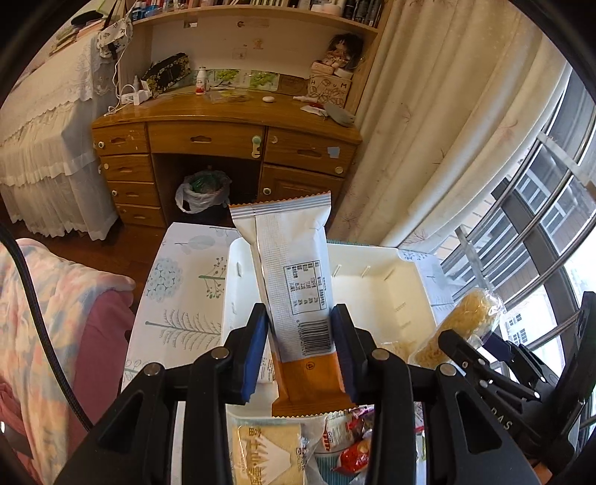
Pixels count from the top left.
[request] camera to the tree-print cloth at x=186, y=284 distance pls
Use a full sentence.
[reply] The tree-print cloth at x=186, y=284 is at a depth of 35.5 cm.
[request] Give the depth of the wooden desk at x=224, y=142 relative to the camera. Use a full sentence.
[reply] Along the camera's viewing axis, the wooden desk at x=224, y=142 is 73.8 cm out.
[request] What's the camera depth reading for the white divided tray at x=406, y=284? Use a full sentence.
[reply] Relative to the camera, the white divided tray at x=406, y=284 sits at a depth of 37.7 cm.
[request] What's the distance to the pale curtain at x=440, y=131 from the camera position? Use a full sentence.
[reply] Seen from the camera, the pale curtain at x=440, y=131 lies at a depth of 29.9 cm.
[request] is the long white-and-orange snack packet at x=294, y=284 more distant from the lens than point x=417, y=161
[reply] no
